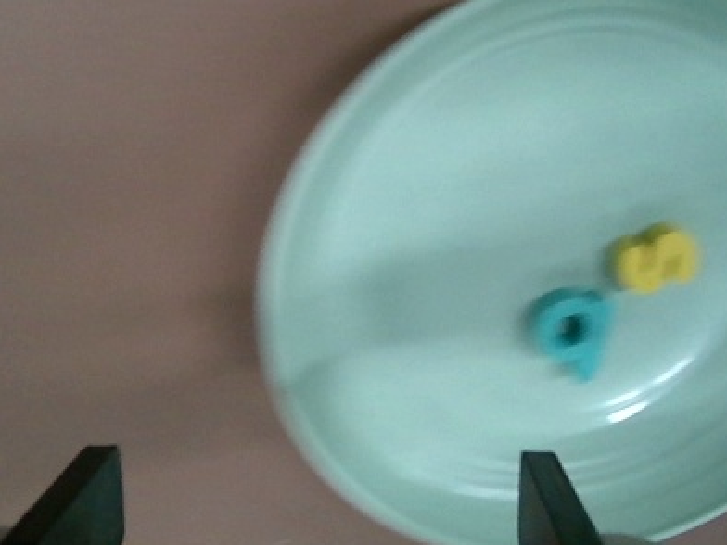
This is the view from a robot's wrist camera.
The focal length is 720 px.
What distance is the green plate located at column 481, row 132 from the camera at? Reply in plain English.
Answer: The depth of the green plate located at column 481, row 132 is 211 millimetres.
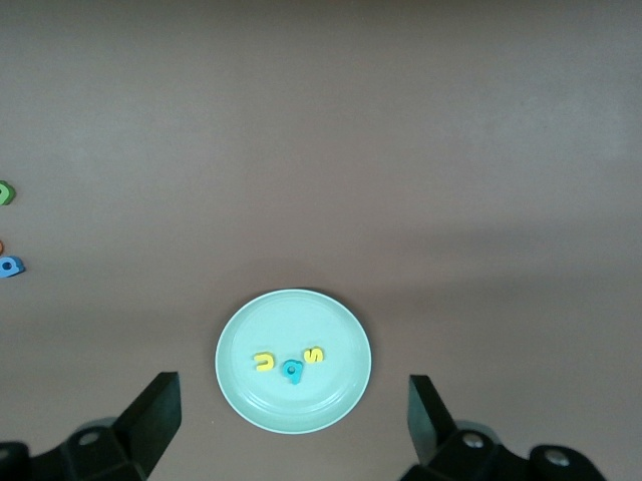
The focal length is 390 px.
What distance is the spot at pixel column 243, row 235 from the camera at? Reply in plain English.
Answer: The depth of the spot at pixel column 243, row 235 is 488 millimetres.
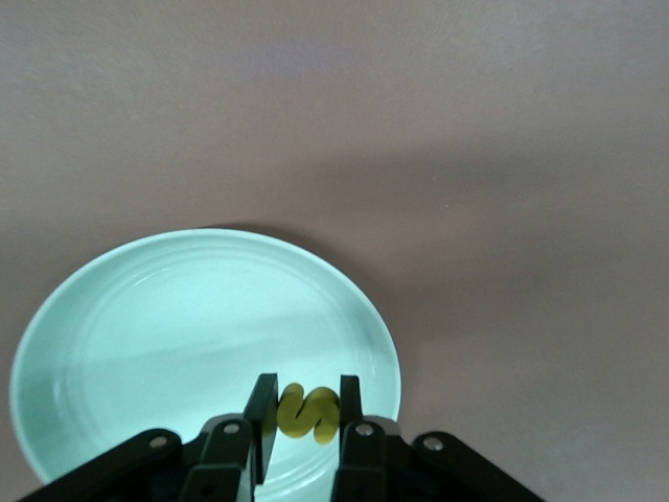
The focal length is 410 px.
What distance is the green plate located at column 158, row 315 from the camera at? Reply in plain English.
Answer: The depth of the green plate located at column 158, row 315 is 219 millimetres.
